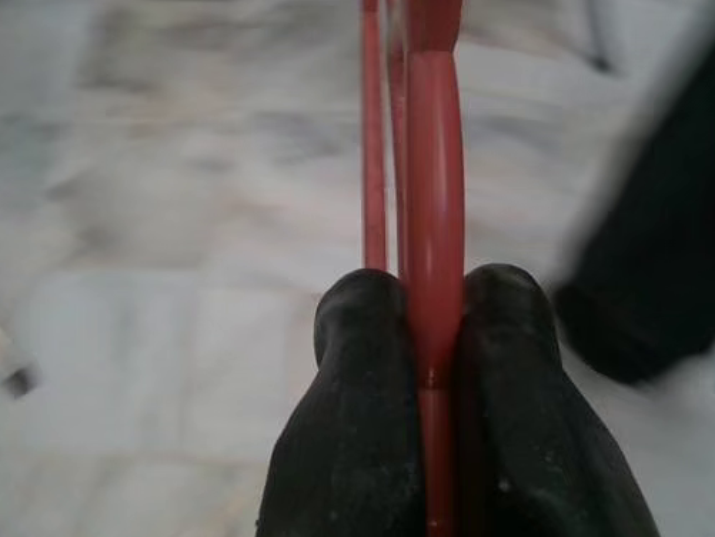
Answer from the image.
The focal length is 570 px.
How far does point (219, 377) lie from the point of view of this shot?
82 cm.

How far does point (52, 219) lie from the point of view of this shot?
98 cm.

How far does point (122, 327) lie from the point of view of this shot?
87 cm.

How far does point (22, 219) lie from the point of view of this shot?
99 cm.

How far does point (183, 483) lie from the point of view of this shot?
76 cm.

